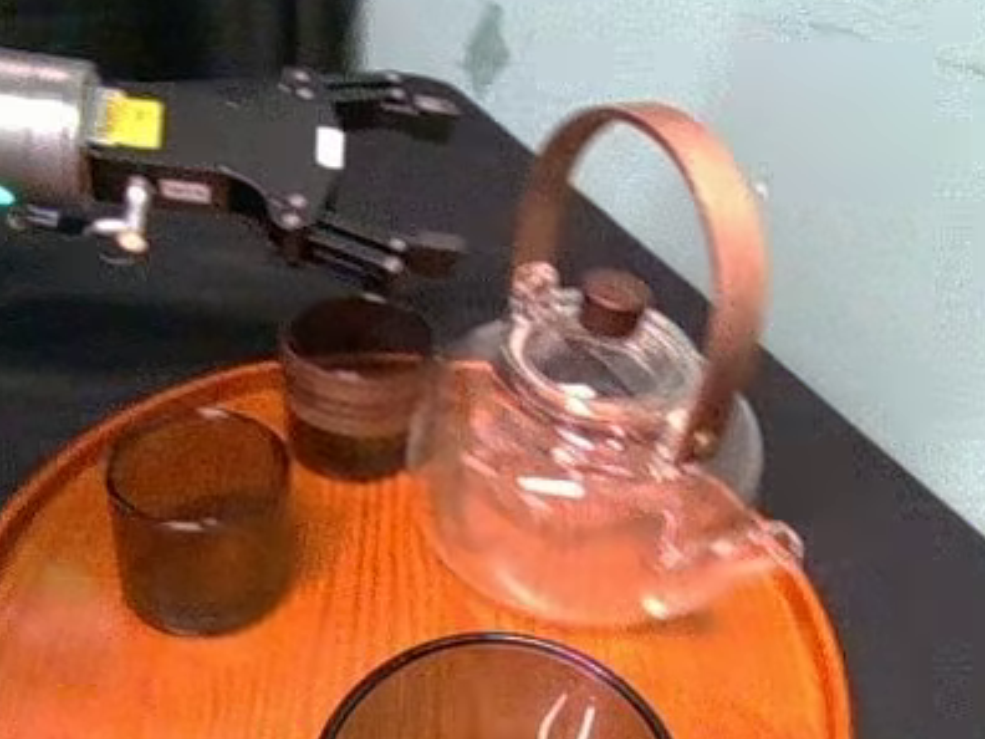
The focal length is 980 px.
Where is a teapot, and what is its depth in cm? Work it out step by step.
Pixel: (585, 444)
Edge pixels: (560, 126), (619, 625)
Size in the image = sqrt((619 - 560)^2 + (625 - 126)^2) = 502 px
Actual size: about 18.7 cm
Depth = focal length * actual size / size in the image = 980 * 18.7 / 502 = 36.5 cm
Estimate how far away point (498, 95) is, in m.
0.83
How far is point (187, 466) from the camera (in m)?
0.38
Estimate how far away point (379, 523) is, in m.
0.43
